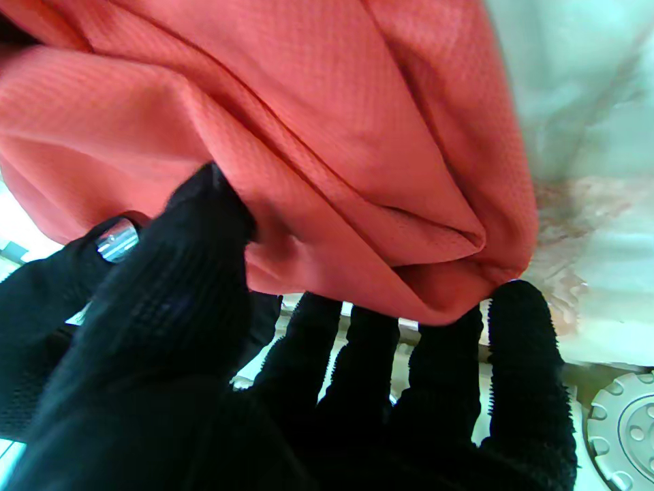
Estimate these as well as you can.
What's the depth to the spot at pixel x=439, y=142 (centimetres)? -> 8.2
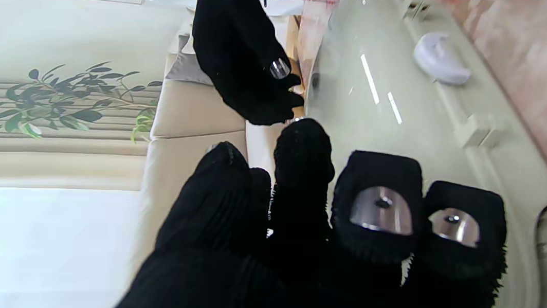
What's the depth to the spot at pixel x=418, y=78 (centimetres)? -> 18.1
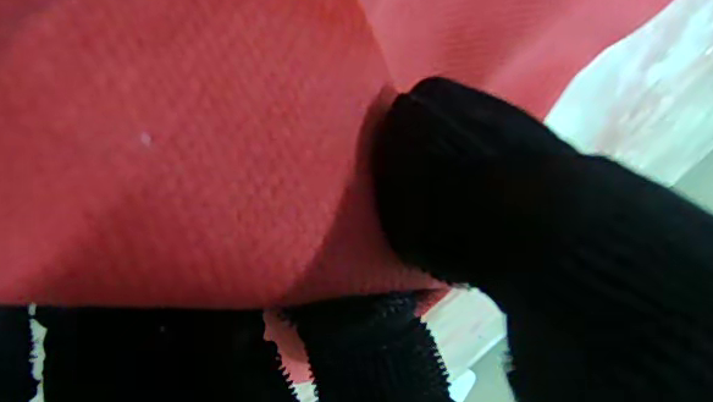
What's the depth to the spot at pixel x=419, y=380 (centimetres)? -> 10.6
